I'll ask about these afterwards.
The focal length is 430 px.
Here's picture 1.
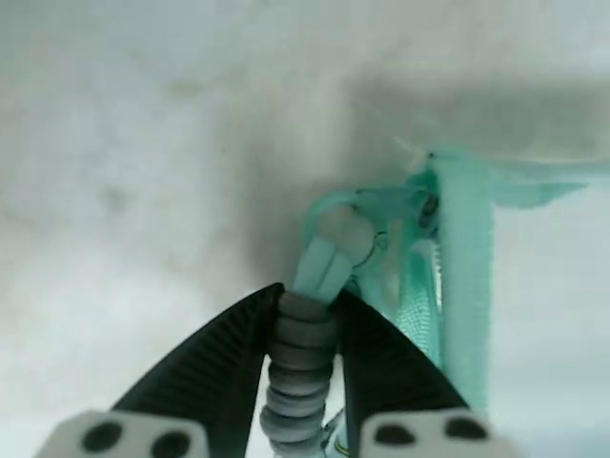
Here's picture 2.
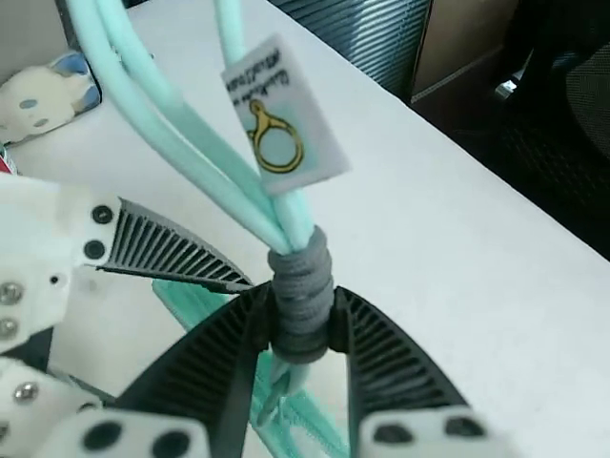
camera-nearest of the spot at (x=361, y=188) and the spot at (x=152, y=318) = spot at (x=152, y=318)
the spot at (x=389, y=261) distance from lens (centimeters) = 43.5
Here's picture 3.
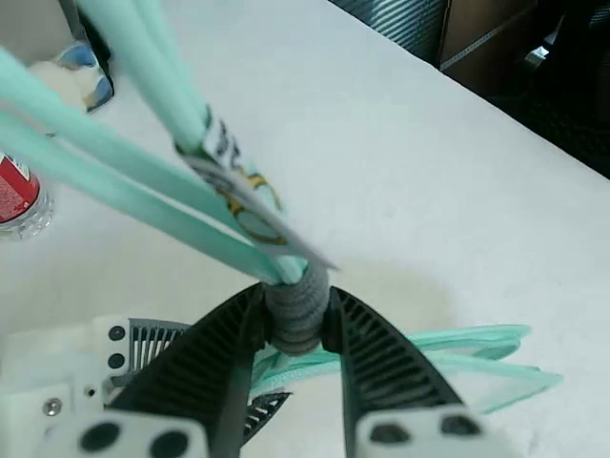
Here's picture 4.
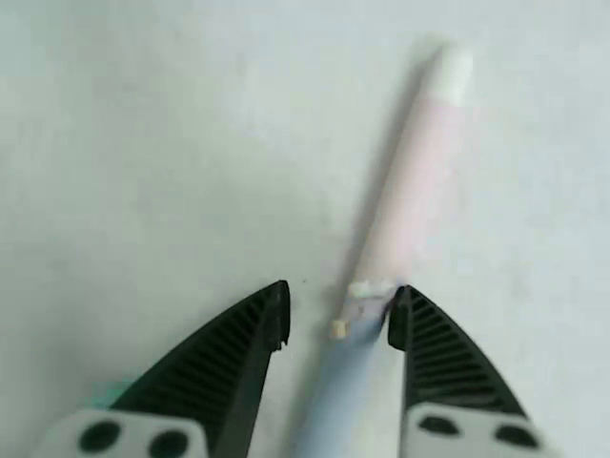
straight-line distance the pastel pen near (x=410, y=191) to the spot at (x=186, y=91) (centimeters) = 7.9
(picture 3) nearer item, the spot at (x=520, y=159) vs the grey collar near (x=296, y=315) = grey collar near (x=296, y=315)
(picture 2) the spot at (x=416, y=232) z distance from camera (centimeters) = 45.6
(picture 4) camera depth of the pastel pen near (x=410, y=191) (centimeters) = 13.9
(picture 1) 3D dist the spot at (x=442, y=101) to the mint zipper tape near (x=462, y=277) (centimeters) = 4.9
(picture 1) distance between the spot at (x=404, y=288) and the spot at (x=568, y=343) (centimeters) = 7.5
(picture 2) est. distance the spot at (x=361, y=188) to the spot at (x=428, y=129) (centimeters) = 12.9
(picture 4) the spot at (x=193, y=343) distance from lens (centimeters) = 10.2
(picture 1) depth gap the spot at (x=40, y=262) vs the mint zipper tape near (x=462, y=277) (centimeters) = 2.5
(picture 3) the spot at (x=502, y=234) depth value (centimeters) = 40.6
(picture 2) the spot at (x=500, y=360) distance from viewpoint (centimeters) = 40.1
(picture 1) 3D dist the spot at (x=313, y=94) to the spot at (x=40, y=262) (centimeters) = 9.9
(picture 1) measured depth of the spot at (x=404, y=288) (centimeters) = 13.5
